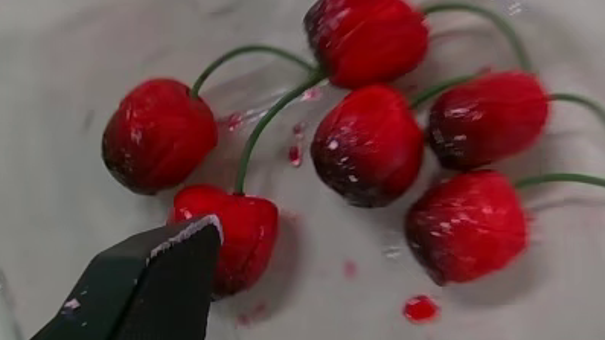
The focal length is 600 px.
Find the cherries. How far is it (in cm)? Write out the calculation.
Pixel: (369, 144)
Endpoints: (331, 187), (410, 109)
Apparent size = √((410 - 331)² + (187 - 109)²) = 111 px
Physical size ≈ 2.8 cm
Distance from the camera = focal length · physical size / apparent size = 600 · 2.8 / 111 = 15.1 cm
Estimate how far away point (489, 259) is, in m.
0.15
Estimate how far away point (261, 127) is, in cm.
16.8
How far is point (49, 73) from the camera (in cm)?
18.0
